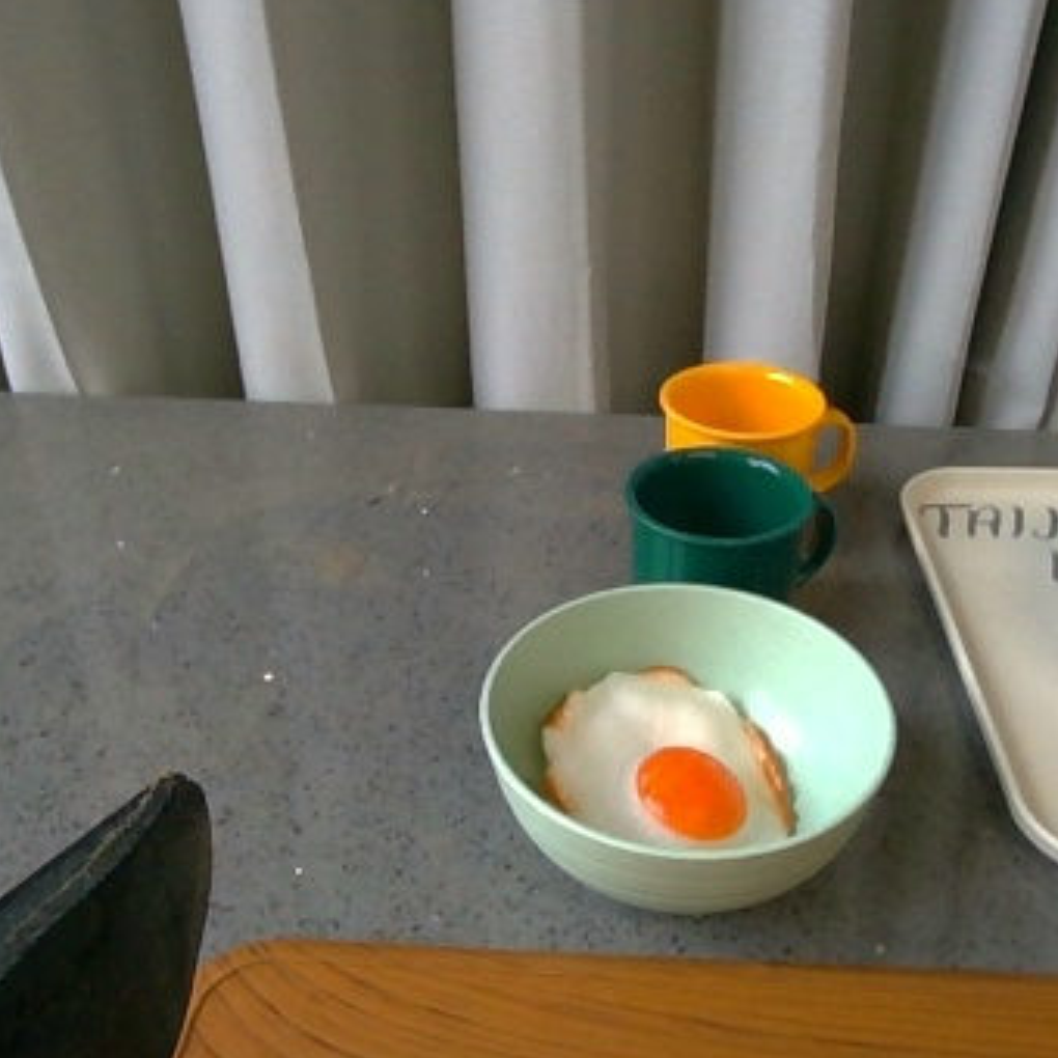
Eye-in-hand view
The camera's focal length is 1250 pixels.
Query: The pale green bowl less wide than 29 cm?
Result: Yes
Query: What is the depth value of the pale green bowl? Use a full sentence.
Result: As far as I can tell, the pale green bowl is 43.9 cm from the camera.
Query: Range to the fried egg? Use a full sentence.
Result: Looking through the camera, the fried egg is about 41.5 cm away.
